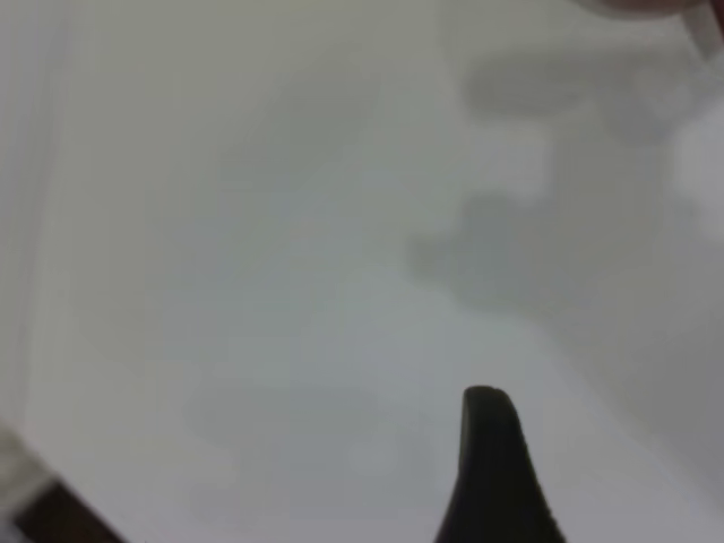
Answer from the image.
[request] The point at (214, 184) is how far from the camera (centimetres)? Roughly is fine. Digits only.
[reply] 37
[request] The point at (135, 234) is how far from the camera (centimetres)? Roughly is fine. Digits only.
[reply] 40
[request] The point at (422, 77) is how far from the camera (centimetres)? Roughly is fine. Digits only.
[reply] 33
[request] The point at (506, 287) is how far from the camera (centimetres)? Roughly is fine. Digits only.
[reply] 34
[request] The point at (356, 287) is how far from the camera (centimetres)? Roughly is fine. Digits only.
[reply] 36
